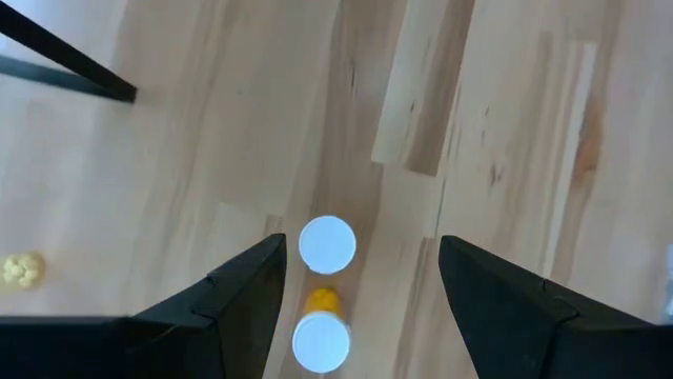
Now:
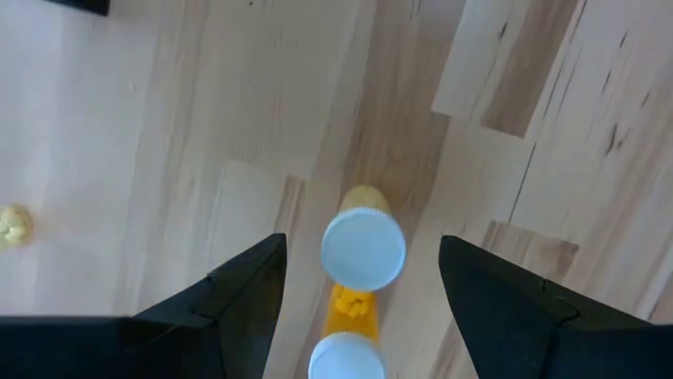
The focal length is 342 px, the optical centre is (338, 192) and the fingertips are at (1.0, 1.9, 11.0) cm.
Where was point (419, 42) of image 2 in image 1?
[358, 116]
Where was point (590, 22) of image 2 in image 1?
[465, 101]
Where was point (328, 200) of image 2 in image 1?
[299, 232]
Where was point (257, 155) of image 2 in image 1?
[242, 199]
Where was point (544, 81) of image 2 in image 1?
[443, 138]
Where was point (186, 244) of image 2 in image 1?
[183, 273]
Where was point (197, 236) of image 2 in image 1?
[192, 266]
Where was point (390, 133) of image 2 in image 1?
[343, 179]
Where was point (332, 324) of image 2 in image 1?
[311, 305]
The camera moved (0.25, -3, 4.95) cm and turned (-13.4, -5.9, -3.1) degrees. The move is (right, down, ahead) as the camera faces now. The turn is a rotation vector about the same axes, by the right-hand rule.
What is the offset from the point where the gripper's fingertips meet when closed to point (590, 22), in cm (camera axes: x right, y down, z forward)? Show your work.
In image 1: (465, 101)
Lens distortion: small
Without the rotation = (465, 101) rotated by (13.4, 5.9, 3.1) degrees = (530, 10)
Shift in x = 530 - 590 = -60 px
Pixels from centre = 530 - 338 = 192 px
Depth = (focal length · move right - pixels from centre · move ahead) / shift = (342 · 0.25 - 192 · 4.95) / (-60) = (85.5 - 950.4) / (-60) = -864.9 / (-60) = 14.4 cm
Right of the camera ≈ 10.8 cm
Down from the camera ≈ -7.2 cm
Offset = (right, down, depth) - fingertips = (10.8, -7.2, 14.4) - (1.0, 1.9, 11.0) = (9.8, -9.1, 3.4) cm
Is that point where the fingertips would close? no
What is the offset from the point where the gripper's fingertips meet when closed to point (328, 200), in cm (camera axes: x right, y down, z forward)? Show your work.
In image 1: (299, 232)
Lens distortion: small
Without the rotation = (299, 232) rotated by (13.4, 5.9, 3.1) degrees = (335, 150)
Shift in y = 150 - 200 = -50 px
Pixels from centre = 150 - 192 = -42 px
Depth = (focal length · move down - pixels from centre · move ahead) / shift = (342 · (-3) - (-42) · 4.95) / (-50) = (-1026 - (-207.9)) / (-50) = -818.1 / (-50) = 16.4 cm
Right of the camera = (x - centre x) · depth / focal length = (328 - 338) · 16.4 / 342 = -0.5 cm
Down from the camera = (y - centre y) · depth / focal length = (200 - 192) · 16.4 / 342 = 0.4 cm
Offset = (right, down, depth) - fingertips = (-0.5, 0.4, 16.4) - (1.0, 1.9, 11.0) = (-1.5, -1.5, 5.4) cm
Is that point where the fingertips would close? no
